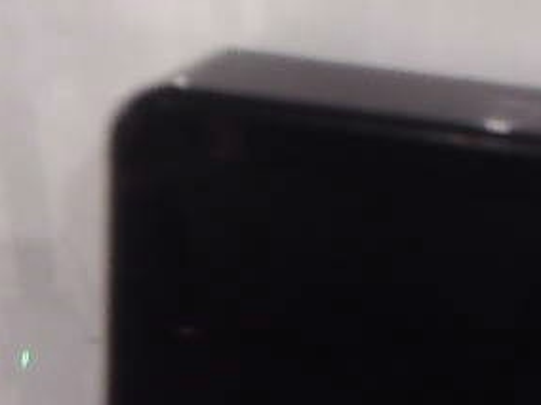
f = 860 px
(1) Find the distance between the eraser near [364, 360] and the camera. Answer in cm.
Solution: about 10.1 cm
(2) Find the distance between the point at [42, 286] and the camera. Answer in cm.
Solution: about 12.5 cm
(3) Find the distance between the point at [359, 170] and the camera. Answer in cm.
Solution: about 9.4 cm
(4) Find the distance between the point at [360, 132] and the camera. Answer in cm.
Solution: about 9.3 cm
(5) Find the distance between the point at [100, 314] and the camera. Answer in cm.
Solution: about 12.5 cm
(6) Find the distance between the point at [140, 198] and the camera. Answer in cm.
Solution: about 10.0 cm
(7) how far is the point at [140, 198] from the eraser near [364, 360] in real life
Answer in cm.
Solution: about 3.2 cm
